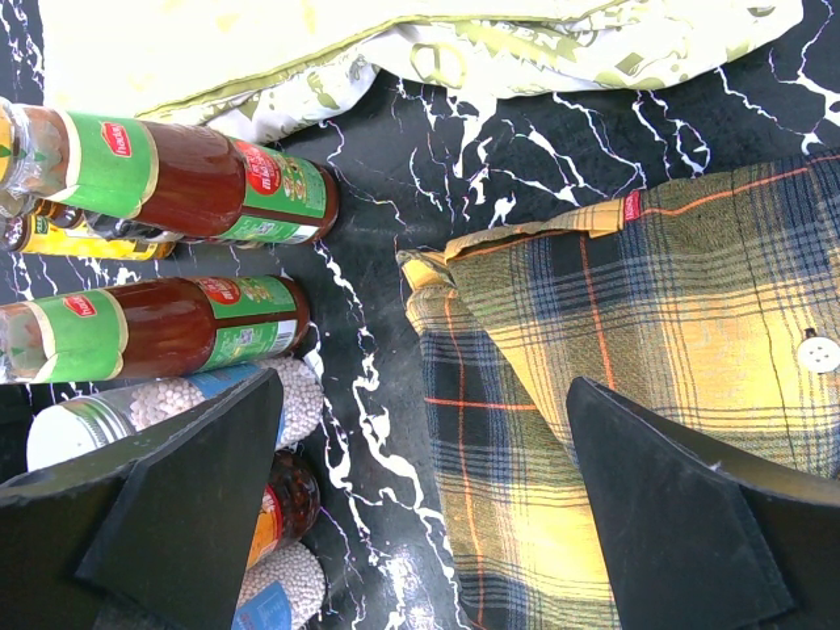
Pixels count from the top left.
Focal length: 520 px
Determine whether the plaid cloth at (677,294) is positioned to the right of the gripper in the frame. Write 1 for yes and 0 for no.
1
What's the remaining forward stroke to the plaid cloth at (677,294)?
Approx. 5.5 cm
